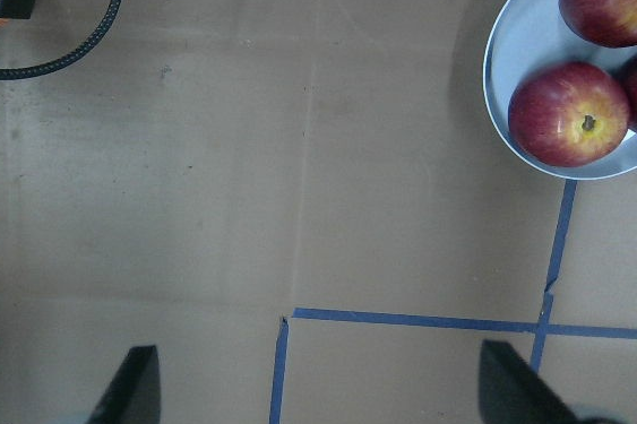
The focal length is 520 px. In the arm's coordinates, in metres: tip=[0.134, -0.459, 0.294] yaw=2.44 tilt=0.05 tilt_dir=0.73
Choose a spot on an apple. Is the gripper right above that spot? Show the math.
Apple: pixel (570, 112)
Spot straight below the gripper: (295, 183)
Offset right in the image ≈ 0.193 m
Offset up in the image ≈ 0.061 m
Image right, in the arm's axes = (cos(yaw), sin(yaw)) = (cos(2.44), sin(2.44)) = (-0.764, 0.645)
Image up, in the arm's axes = (-sin(yaw), cos(yaw)) = (-0.645, -0.764)
Move = offset right × image right + offset up × image up = 0.193 × (-0.764, 0.645) + 0.061 × (-0.645, -0.764) = (-0.187, 0.078) m
Goal = tip + move = (0.134, -0.459) + (-0.187, 0.078) = (-0.053, -0.381) m
Length of the move = √((-0.187)² + 0.078²) = 0.203 m
Lined up (within 0.02 m)? 0.203 ≥ 0.02, so no
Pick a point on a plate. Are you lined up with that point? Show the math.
Plate: pixel (530, 39)
Spot straight below the gripper: (295, 183)
Offset right in the image ≈ 0.192 m
Offset up in the image ≈ 0.117 m
Image right, in the arm's axes = (cos(yaw), sin(yaw)) = (cos(2.44), sin(2.44)) = (-0.764, 0.645)
Image up, in the arm's axes = (-sin(yaw), cos(yaw)) = (-0.645, -0.764)
Move = offset right × image right + offset up × image up = 0.192 × (-0.764, 0.645) + 0.117 × (-0.645, -0.764) = (-0.222, 0.034) m
Goal = tip + move = (0.134, -0.459) + (-0.222, 0.034) = (-0.088, -0.425) m
Length of the move = √((-0.222)² + 0.034²) = 0.225 m
Lined up (within 0.02 m)? 0.225 ≥ 0.02, so no
